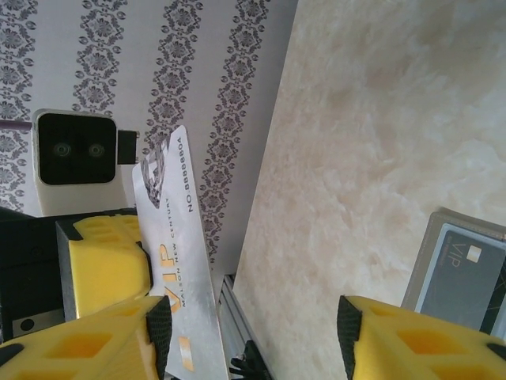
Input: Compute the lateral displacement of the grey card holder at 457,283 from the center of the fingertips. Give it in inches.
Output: 6.2in right
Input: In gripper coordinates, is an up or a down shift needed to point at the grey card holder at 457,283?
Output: down
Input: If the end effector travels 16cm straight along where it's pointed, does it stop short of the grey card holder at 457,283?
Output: no
